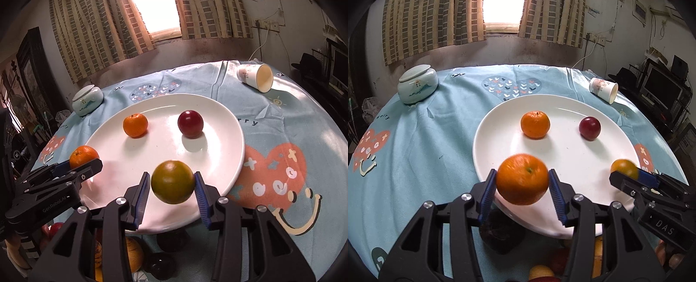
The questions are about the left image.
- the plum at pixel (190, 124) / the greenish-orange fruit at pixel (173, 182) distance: 10.6 centimeters
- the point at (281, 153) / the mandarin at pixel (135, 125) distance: 23.2 centimeters
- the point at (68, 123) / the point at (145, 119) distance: 44.5 centimeters
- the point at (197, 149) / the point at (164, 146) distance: 5.0 centimeters
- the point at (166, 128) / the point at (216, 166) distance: 11.5 centimeters
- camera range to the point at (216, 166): 15.2 centimeters
